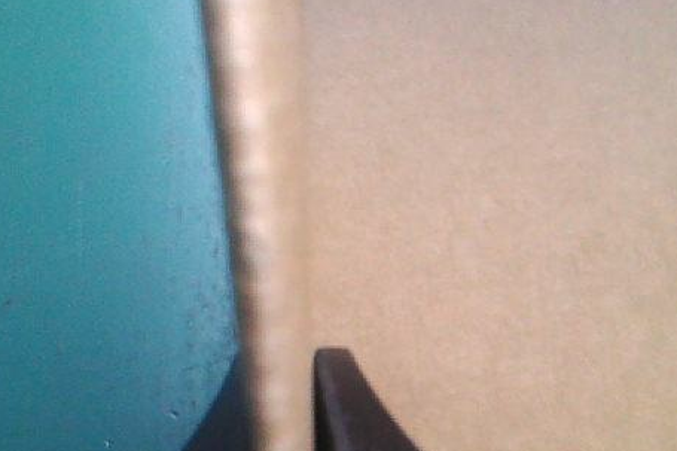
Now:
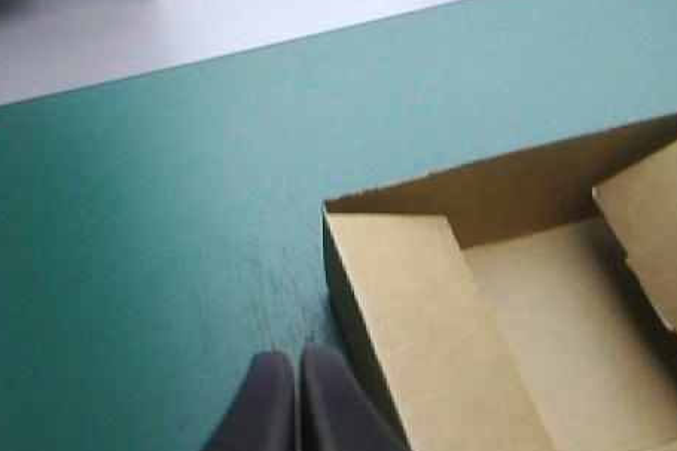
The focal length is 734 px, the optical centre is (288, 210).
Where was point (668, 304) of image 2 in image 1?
out of view
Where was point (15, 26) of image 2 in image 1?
out of view
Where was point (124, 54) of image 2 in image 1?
out of view
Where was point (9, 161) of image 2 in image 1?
out of view
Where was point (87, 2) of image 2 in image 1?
out of view
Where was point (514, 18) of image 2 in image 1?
out of view
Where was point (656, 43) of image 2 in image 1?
out of view
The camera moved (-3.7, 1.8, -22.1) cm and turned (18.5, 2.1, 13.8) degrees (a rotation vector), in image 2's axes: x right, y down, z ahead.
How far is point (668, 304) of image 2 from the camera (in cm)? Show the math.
In image 1: out of view, so can't triangulate
Depth by eye ≈ 50.7 cm
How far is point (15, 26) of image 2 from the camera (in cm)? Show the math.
In image 1: out of view, so can't triangulate
Depth by eye ≈ 208.5 cm
